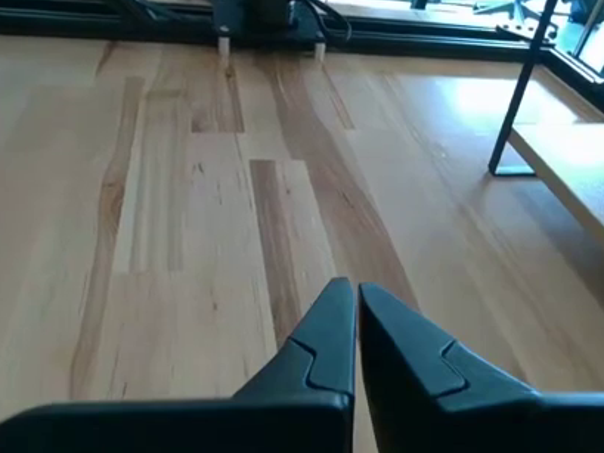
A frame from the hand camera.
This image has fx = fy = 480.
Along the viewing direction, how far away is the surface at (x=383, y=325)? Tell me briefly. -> From where the picture was taken, the surface at (x=383, y=325) is about 80 millimeters away.
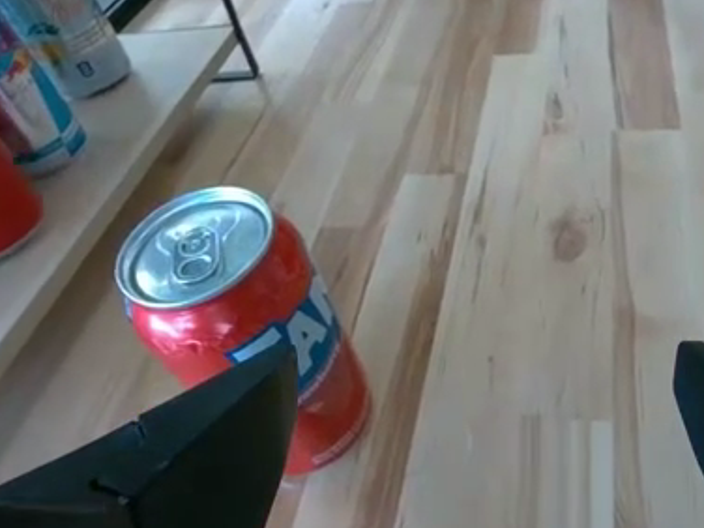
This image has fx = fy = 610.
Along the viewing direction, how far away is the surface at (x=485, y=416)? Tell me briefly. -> From where the picture was taken, the surface at (x=485, y=416) is about 273 millimeters away.
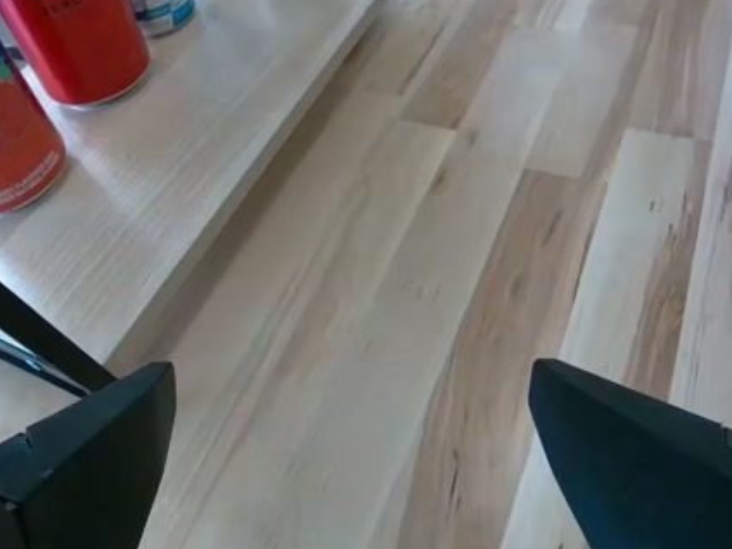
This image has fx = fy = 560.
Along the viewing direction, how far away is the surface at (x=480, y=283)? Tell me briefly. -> From where the picture was taken, the surface at (x=480, y=283) is about 280 millimeters away.
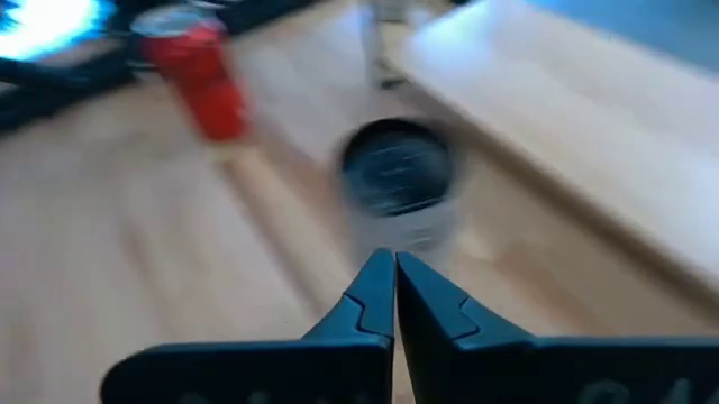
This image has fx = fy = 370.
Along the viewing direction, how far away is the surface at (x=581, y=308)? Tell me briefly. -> From where the picture was taken, the surface at (x=581, y=308) is about 264 millimeters away.
